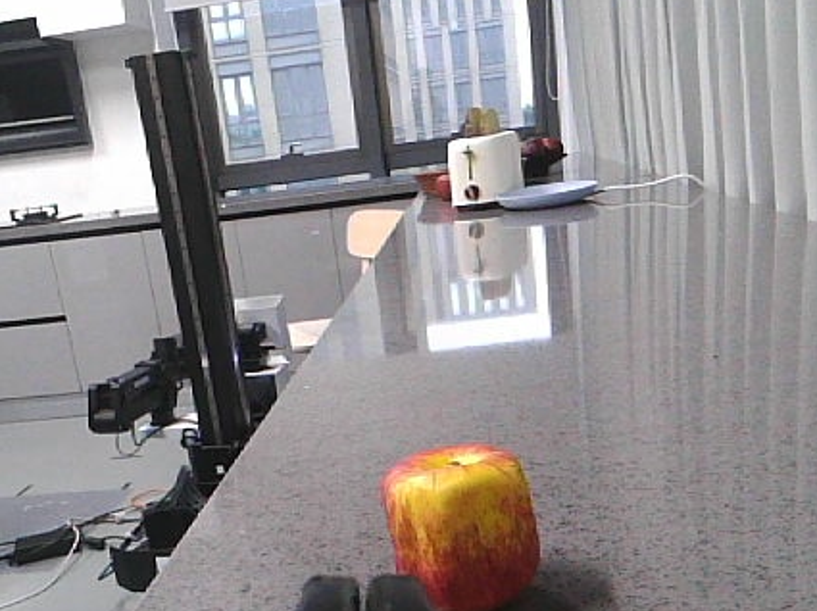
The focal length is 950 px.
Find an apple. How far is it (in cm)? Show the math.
Pixel: (462, 519)
Endpoints: (393, 543), (533, 517)
Span in pixels = √((533 − 393)² + (543 − 517)²) = 142 px
Real span ≈ 5.8 cm
Depth = focal length × real span / span in pixels = 950 × 5.8 / 142 = 38.8 cm
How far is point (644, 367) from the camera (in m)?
0.743
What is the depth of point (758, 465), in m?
0.520
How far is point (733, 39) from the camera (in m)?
1.689
